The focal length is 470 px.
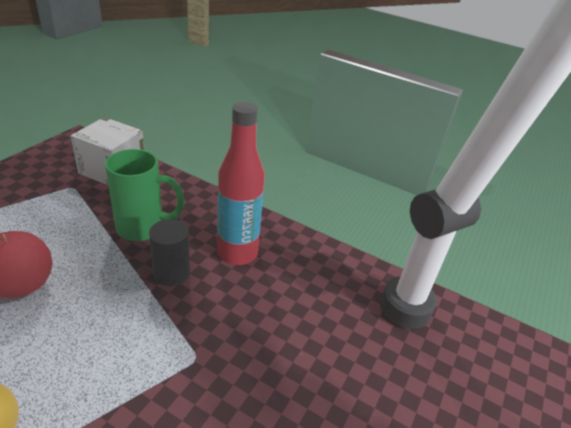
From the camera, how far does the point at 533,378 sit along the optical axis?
0.57m

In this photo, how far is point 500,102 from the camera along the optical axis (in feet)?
1.35

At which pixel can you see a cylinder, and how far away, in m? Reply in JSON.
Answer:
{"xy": [169, 251], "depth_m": 0.588}

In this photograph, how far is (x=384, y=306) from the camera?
61.9 cm

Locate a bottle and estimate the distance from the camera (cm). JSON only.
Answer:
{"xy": [240, 190], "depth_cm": 58.8}

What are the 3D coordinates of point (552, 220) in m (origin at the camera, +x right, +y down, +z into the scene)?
(1.223, 0.031, 2.147)

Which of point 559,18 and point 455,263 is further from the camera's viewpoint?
point 455,263

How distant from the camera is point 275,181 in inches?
85.19

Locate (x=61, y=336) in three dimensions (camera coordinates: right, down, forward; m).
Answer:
(-0.263, 0.144, 0.549)

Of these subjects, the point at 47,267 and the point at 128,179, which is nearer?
the point at 47,267

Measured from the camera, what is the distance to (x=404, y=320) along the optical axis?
59.9 centimetres

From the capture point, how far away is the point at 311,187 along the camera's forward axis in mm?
2155

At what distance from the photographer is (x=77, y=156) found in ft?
2.54

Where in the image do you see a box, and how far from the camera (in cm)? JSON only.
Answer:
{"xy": [103, 145], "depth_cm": 73.8}

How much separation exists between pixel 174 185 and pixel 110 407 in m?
0.29

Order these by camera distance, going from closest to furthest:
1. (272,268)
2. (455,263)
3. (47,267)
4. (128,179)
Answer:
(47,267) < (128,179) < (272,268) < (455,263)

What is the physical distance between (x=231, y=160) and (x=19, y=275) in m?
0.28

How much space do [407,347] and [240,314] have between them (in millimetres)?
215

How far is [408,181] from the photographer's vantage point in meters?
2.18

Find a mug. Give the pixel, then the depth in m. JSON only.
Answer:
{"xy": [137, 193], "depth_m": 0.636}

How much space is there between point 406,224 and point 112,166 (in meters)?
1.56
